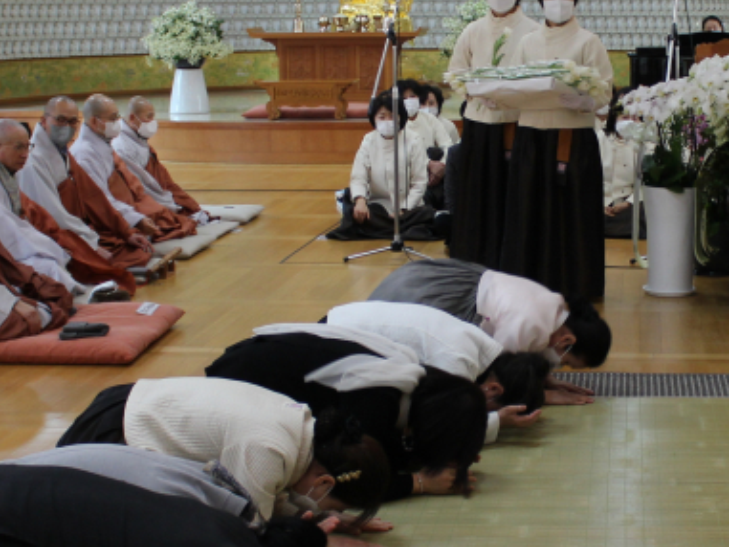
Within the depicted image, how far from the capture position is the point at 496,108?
19.9 ft

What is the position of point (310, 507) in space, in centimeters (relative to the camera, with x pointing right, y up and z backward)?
(-12, -52, -320)

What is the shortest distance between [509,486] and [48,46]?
39.0ft

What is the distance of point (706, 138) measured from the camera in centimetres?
607

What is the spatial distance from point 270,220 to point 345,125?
278 cm

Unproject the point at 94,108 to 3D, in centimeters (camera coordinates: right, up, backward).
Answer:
(-148, 91, -819)

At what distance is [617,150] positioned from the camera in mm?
8463

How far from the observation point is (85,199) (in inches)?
297

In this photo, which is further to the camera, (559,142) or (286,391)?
(559,142)

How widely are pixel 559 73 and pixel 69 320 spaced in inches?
89.4

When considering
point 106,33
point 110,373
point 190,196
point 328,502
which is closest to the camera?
point 328,502

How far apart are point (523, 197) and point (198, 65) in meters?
8.11

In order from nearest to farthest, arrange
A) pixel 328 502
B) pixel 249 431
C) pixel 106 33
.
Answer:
pixel 249 431 < pixel 328 502 < pixel 106 33

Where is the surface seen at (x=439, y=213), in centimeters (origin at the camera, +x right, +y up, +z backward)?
(43, 34, -820)

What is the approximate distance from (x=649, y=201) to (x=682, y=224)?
18 centimetres

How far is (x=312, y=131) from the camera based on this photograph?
39.0 ft

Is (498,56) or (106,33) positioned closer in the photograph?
(498,56)

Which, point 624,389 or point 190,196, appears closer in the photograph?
point 624,389

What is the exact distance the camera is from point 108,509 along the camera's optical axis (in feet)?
7.38

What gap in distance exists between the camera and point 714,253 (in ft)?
22.1

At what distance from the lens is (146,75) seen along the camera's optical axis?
15609mm

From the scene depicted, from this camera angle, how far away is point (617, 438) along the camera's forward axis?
4.27 m

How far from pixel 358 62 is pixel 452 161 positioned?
5.79m
